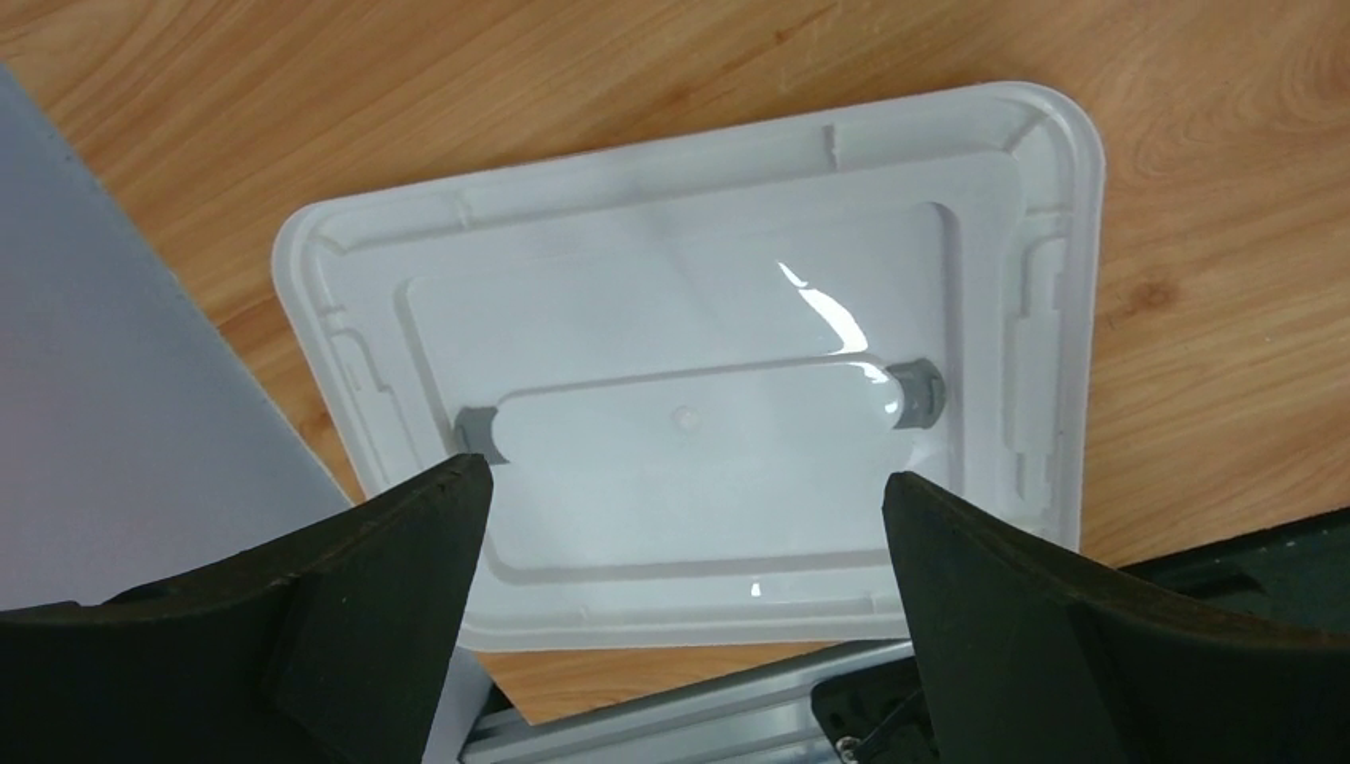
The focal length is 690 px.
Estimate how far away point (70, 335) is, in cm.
27.8
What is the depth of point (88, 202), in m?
0.278
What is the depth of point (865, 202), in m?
0.237
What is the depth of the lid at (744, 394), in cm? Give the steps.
Real size: about 30.1 cm
Endpoints: (353, 464), (1091, 333)
Size in pixels = sqrt((1091 - 353)^2 + (464 - 333)^2) = 750 px
Distance from the camera = focal length * real size / size in pixels = 690 * 30.1 / 750 = 27.7 cm
